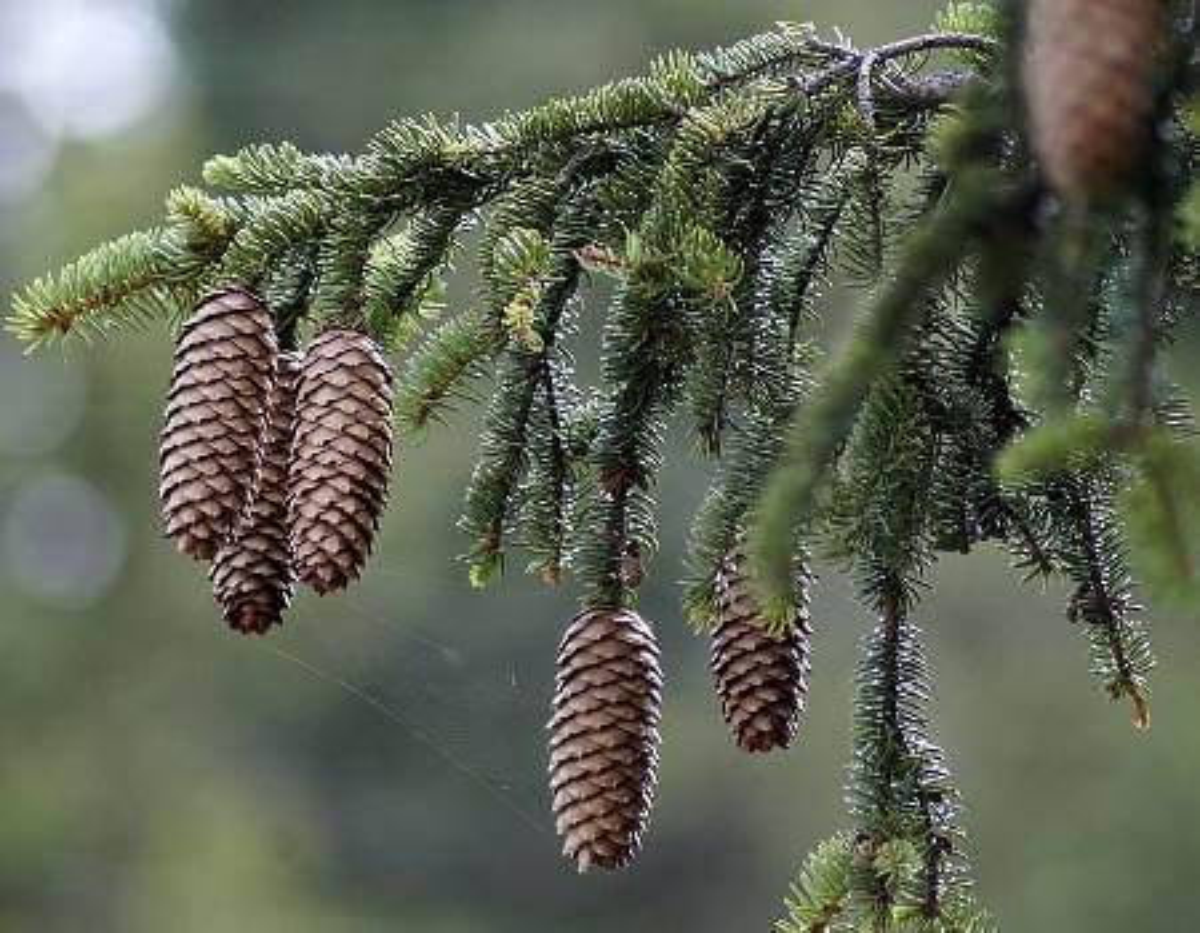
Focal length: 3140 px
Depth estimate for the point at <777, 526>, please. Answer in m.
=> 1.0 metres from the camera.
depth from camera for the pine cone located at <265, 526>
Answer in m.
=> Around 1.3 metres.
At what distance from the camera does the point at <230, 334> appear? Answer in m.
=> Depth: 1.2 metres.
